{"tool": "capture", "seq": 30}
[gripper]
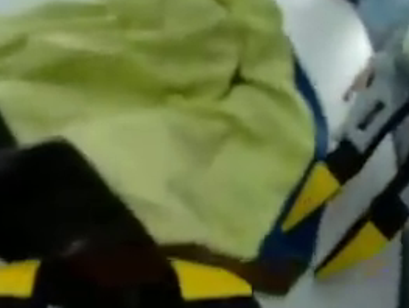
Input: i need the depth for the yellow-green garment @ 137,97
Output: 0.215 m
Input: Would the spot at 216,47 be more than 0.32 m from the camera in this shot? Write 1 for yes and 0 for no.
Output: 0
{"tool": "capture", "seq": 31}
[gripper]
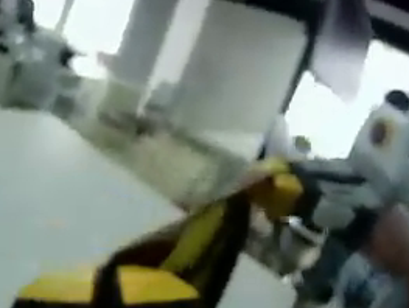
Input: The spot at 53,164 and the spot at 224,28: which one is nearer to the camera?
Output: the spot at 53,164
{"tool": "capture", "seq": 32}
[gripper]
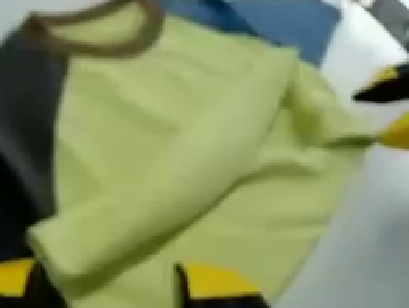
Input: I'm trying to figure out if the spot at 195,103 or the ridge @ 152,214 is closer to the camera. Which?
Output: the ridge @ 152,214
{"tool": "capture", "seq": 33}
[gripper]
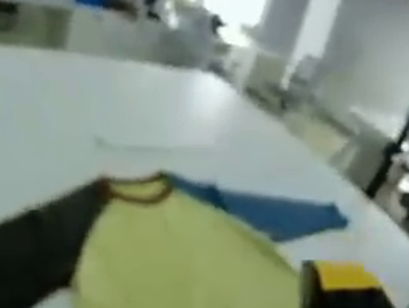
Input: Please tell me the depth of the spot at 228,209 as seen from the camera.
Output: 0.597 m
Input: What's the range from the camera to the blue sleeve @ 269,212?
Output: 0.647 m
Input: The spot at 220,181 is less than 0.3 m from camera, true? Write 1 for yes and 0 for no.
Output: 0
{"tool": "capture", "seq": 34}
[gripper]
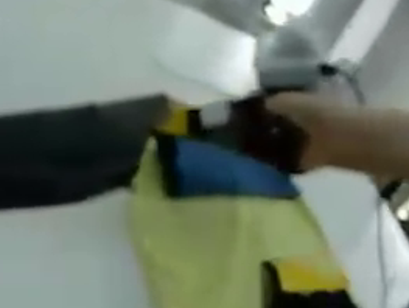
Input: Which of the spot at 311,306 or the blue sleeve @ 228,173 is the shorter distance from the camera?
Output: the spot at 311,306
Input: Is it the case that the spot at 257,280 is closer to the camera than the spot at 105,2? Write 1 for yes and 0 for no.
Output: 1
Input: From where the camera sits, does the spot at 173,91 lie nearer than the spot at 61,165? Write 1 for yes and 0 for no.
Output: 0
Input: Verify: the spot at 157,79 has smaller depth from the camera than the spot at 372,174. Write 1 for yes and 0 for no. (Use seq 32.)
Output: 1
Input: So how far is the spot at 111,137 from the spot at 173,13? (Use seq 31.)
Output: 1.931 m
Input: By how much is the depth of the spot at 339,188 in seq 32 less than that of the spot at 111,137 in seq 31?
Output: 3.843 m
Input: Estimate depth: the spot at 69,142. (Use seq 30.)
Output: 0.128 m
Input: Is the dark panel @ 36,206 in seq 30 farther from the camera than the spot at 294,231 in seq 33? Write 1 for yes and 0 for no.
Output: 0
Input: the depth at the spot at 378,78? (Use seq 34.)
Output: 4.725 m
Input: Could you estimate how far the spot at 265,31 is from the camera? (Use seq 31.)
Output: 4.990 m
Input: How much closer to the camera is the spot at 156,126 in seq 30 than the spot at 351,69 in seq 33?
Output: 4.706 m
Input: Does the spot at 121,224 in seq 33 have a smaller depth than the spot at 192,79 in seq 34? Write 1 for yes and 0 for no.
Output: 1
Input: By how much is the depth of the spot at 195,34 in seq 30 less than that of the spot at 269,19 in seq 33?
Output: 4.543 m
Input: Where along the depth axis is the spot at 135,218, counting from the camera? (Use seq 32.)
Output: 0.151 m
